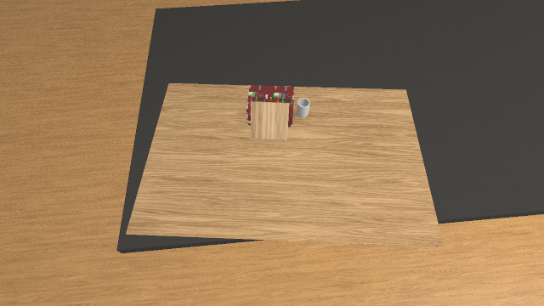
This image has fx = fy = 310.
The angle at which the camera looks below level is 59°.
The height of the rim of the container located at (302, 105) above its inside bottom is 0.035 m.
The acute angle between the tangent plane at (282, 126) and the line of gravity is 33°.
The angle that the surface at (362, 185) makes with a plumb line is 90°.
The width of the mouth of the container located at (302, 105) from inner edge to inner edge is 0.024 m.
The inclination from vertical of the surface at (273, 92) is 90°.
